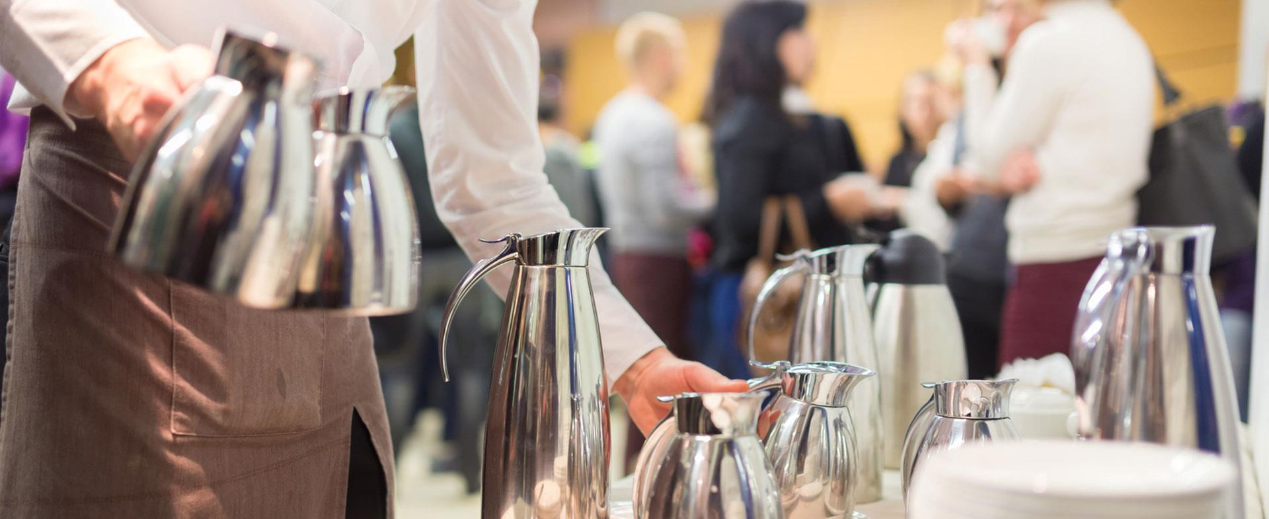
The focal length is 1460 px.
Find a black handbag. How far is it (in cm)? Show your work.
Position in the image: (1198, 178)
Edges: (1155, 69), (1229, 257)
Size in the image = sqrt((1229 - 1155)^2 + (257 - 69)^2) = 202 px
Real size ≈ 38.1 cm
Depth = focal length * real size / size in the image = 1460 * 38.1 / 202 = 275.4 cm
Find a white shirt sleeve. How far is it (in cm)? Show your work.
Position in the image: (1013, 102)
Edges: (975, 170), (1045, 28)
Size in the image = sqrt((1045 - 975)^2 + (170 - 28)^2) = 158 px
Real size ≈ 31.0 cm
Depth = focal length * real size / size in the image = 1460 * 31.0 / 158 = 286.5 cm
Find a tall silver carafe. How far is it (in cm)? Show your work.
Position in the image: (229, 178)
Edges: (195, 284), (274, 35)
Size in the image = sqrt((274 - 195)^2 + (284 - 35)^2) = 261 px
Real size ≈ 22.5 cm
Depth = focal length * real size / size in the image = 1460 * 22.5 / 261 = 125.9 cm
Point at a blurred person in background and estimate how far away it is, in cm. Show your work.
Position in the image: (648, 184)
Edges: (632, 466), (644, 13)
Size in the image = sqrt((644 - 632)^2 + (466 - 13)^2) = 453 px
Real size ≈ 123.0 cm
Depth = focal length * real size / size in the image = 1460 * 123.0 / 453 = 396.4 cm
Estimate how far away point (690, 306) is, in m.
4.003
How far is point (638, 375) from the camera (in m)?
1.720
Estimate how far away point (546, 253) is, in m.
1.546
